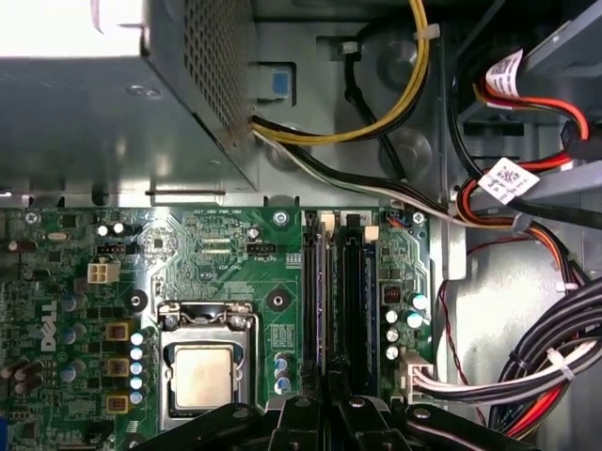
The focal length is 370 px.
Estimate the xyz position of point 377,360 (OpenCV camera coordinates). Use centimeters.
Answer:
(3.8, 6.4, 18.2)

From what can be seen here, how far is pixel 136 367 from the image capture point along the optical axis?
18.7cm

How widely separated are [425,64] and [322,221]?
84 millimetres

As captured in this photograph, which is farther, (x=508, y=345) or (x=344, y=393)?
(x=508, y=345)

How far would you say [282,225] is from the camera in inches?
7.79

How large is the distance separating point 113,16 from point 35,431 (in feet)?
0.733

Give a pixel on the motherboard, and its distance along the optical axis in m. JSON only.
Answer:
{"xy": [215, 262], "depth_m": 0.197}

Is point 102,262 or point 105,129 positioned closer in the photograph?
point 105,129

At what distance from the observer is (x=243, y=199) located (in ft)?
0.677

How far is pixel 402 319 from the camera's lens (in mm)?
189

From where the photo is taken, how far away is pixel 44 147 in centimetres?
11.1

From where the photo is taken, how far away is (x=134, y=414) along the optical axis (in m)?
0.194

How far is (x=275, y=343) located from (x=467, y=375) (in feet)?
0.363

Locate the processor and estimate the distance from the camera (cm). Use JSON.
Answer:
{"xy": [202, 375], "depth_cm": 18.9}

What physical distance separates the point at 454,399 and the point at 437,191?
0.108 metres

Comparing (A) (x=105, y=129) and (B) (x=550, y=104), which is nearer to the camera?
(A) (x=105, y=129)

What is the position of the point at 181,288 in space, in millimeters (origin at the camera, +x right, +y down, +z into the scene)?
(-63, 31, 197)

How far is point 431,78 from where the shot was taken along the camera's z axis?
8.33 inches

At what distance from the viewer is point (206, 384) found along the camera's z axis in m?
0.189
